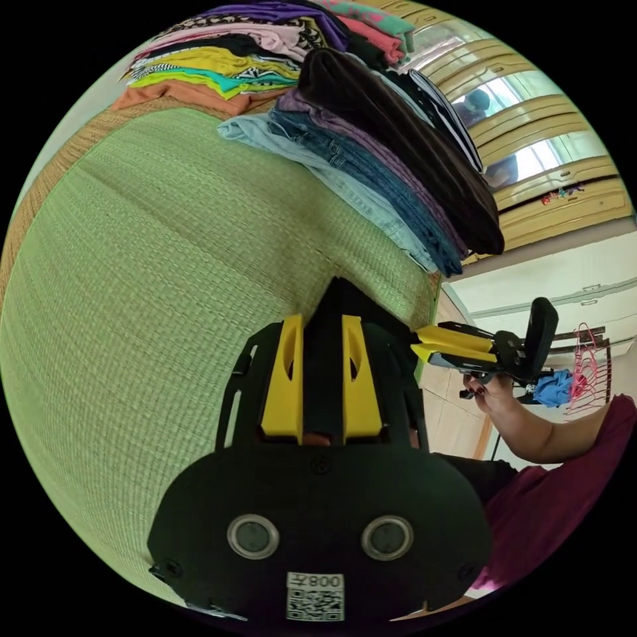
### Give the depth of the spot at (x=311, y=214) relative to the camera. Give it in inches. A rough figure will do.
The spot at (x=311, y=214) sits about 14 in away.

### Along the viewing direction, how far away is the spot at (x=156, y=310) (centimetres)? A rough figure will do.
Estimated at 21 cm.

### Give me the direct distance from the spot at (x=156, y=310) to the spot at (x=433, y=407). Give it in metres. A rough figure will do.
My estimate is 2.54 m.

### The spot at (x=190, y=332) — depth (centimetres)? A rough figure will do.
Around 24 cm.

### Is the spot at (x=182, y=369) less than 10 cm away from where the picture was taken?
no

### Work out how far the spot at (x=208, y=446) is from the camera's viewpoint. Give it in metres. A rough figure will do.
It's about 0.22 m away.

